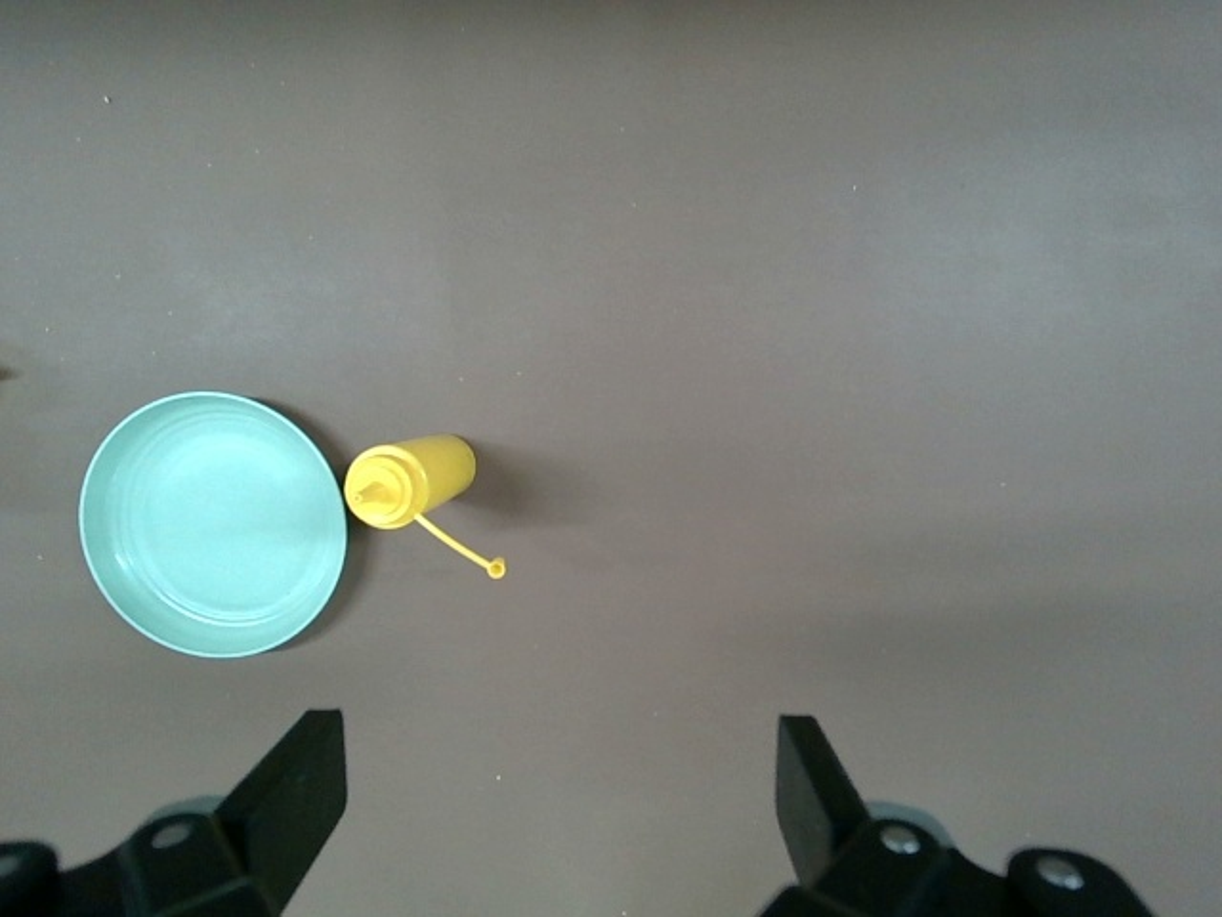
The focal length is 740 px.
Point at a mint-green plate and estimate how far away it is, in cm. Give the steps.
Location: (214, 526)
Edges: (81, 524), (344, 524)
Apparent size = 344 − 81 = 263 px
True size ≈ 19.6 cm
Depth = focal length × true size ÷ apparent size = 740 × 19.6 ÷ 263 = 55.1 cm
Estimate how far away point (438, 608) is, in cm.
56.7
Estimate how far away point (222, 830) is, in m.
0.112
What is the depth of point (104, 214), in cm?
54.2
